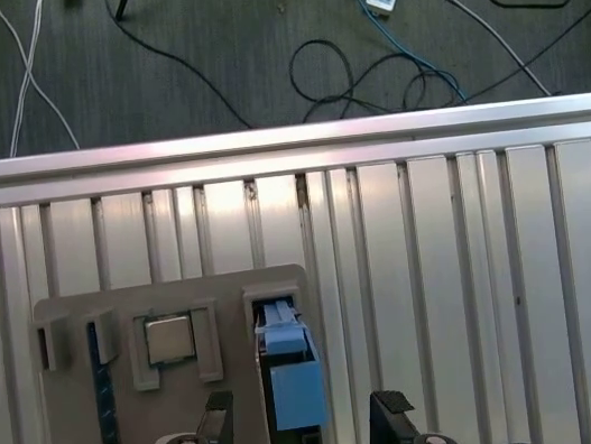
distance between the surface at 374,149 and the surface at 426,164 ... 4.3 centimeters
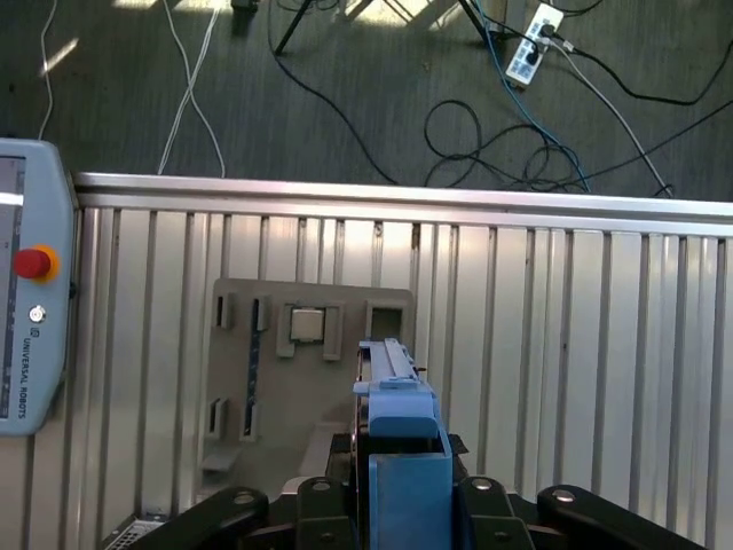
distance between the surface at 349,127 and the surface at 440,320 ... 98.7 centimeters
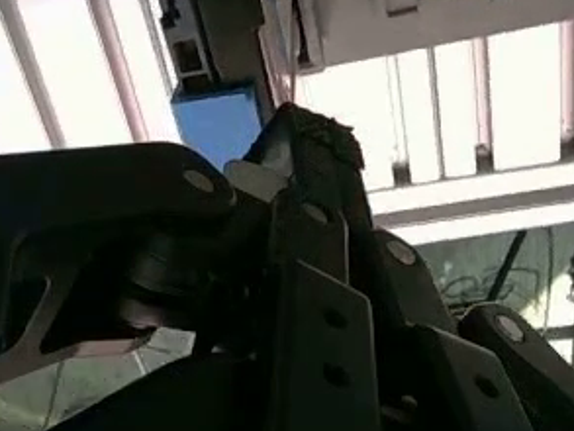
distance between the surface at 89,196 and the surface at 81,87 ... 27.6 centimeters
